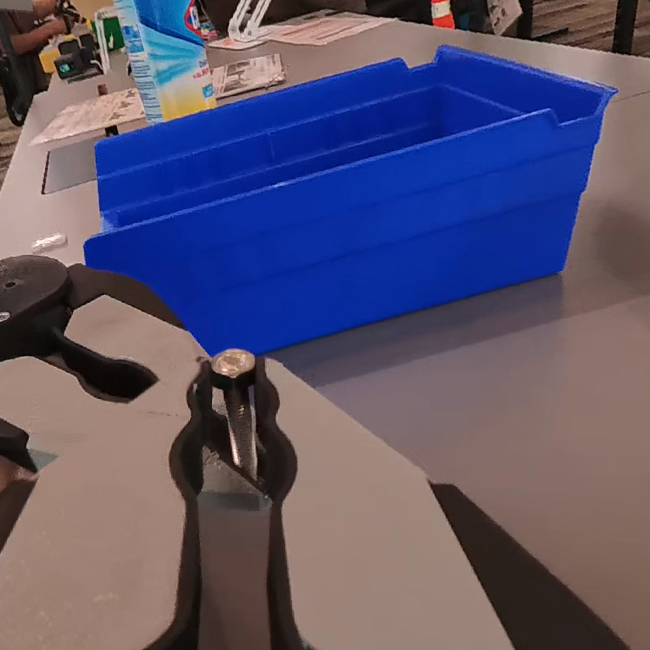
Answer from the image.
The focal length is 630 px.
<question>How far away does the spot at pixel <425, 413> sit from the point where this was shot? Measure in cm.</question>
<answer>The depth is 32.0 cm.</answer>
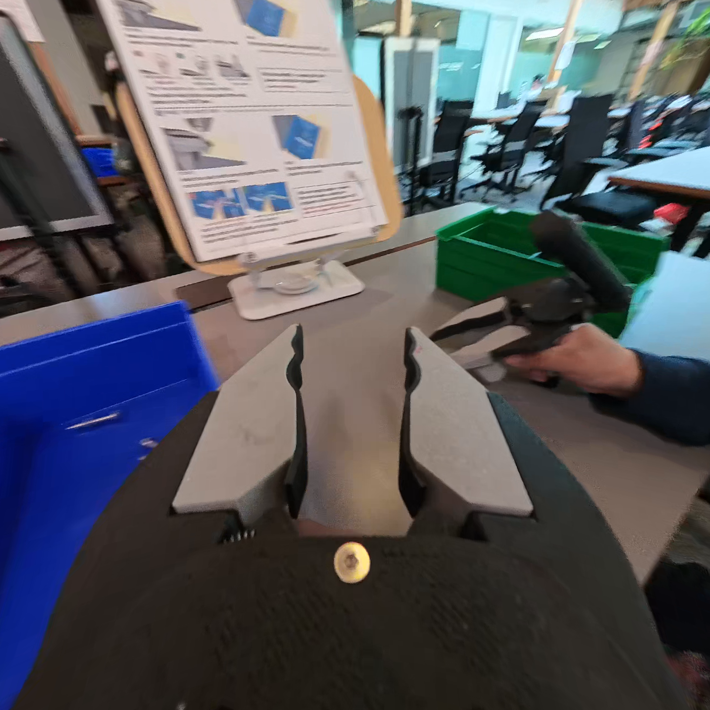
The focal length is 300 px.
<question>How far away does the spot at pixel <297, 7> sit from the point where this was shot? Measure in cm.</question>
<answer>The depth is 39.8 cm.</answer>
